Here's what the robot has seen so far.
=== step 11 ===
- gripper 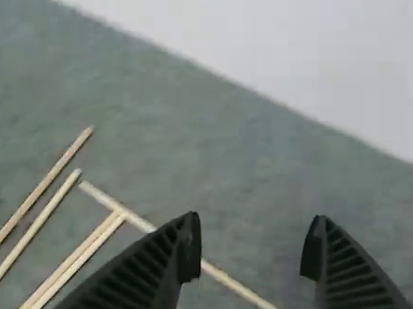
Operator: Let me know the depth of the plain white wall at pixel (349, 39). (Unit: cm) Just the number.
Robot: 39.1
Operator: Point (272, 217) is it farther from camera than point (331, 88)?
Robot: No
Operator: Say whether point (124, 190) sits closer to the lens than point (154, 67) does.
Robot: Yes
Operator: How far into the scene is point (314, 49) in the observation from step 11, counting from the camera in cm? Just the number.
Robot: 41.6
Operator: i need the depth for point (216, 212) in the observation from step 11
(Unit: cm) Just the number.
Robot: 36.1
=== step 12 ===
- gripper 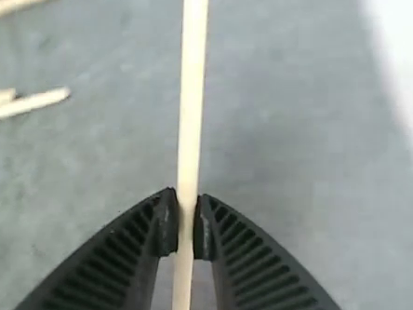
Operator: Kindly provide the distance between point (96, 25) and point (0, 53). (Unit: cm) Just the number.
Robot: 5.1
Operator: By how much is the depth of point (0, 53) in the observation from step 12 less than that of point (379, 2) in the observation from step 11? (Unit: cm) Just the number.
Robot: 14.4
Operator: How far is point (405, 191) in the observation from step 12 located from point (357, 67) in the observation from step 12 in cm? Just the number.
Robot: 12.1
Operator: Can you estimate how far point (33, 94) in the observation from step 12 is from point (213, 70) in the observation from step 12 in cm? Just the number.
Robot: 10.9
